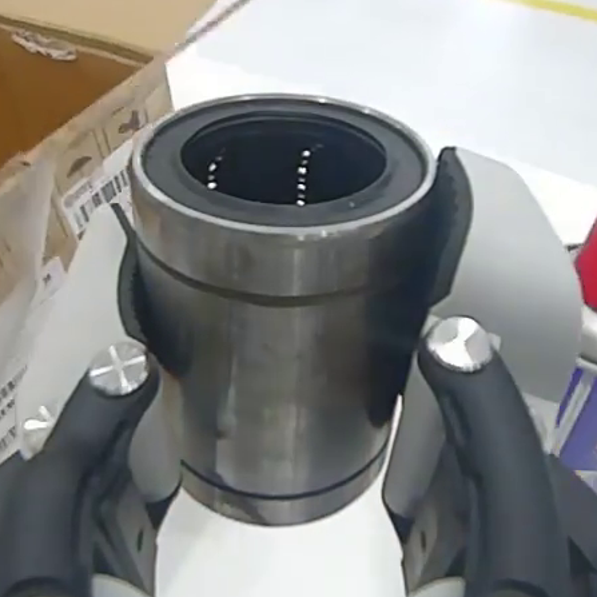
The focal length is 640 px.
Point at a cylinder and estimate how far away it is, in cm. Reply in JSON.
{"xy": [279, 218], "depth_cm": 9.1}
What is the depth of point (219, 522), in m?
0.33
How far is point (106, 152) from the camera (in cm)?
34.3
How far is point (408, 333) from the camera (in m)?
0.10
